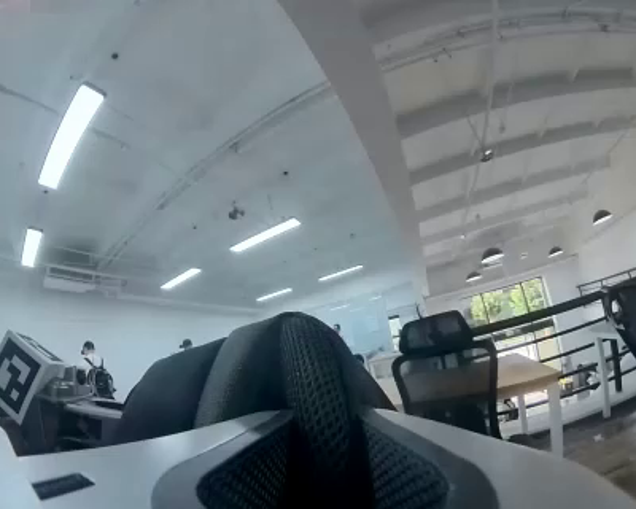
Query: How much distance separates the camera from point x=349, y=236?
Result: 5.9 m
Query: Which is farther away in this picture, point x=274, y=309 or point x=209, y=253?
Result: Point x=274, y=309
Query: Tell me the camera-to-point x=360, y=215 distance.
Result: 5.1 m
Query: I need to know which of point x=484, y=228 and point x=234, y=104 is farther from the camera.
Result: Point x=484, y=228
